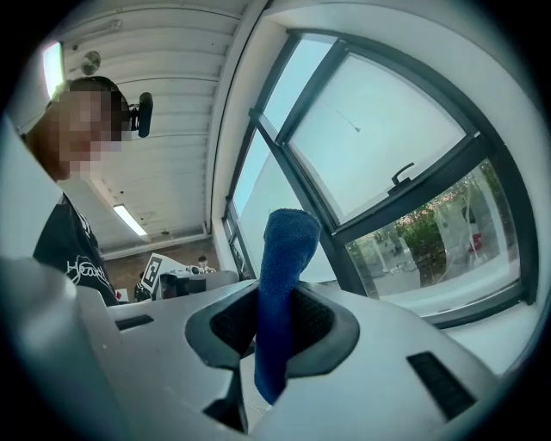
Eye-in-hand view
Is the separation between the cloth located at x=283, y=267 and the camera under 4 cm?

no

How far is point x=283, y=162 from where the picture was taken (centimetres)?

91.9 cm

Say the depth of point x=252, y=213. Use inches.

71.6 in

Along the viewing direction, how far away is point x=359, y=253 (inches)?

27.8 in

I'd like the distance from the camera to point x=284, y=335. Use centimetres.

7.7 cm

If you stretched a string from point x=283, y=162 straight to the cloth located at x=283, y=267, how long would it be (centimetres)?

94.0 cm

